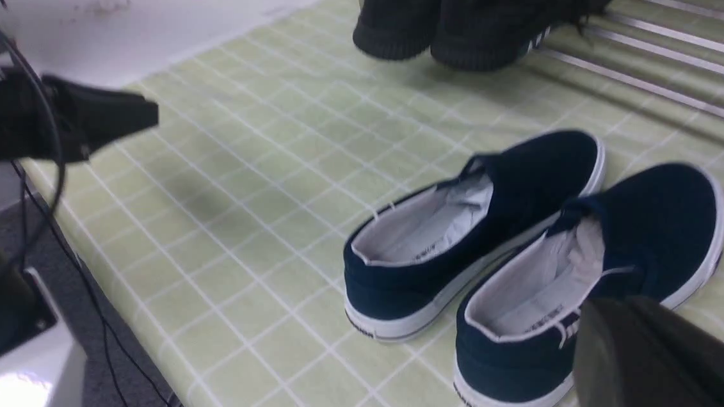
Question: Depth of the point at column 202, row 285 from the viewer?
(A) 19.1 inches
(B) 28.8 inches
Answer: A

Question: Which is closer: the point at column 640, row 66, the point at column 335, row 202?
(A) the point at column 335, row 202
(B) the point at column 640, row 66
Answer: A

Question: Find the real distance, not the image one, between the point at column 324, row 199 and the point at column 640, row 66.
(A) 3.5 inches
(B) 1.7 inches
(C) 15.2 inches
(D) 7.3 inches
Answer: C

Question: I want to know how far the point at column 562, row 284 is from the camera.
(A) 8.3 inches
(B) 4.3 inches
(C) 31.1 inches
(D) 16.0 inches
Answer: D

